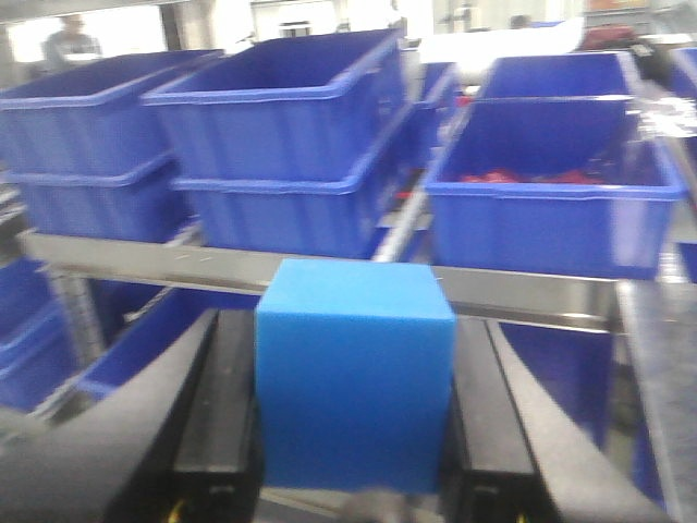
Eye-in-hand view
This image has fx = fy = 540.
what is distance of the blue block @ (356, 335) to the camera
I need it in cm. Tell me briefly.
About 9.0 cm from the camera.
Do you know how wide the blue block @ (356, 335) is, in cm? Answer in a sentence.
My estimate is 3.3 cm.
